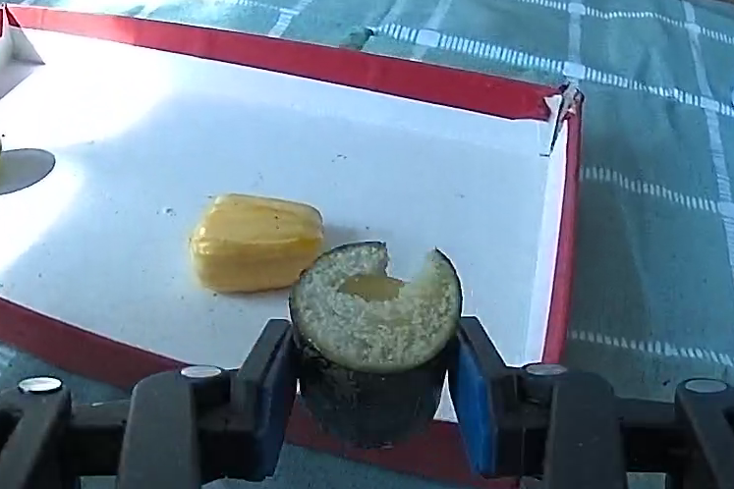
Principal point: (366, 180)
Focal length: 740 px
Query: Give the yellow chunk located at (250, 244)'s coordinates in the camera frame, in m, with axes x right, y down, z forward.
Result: -0.042, 0.029, 0.254
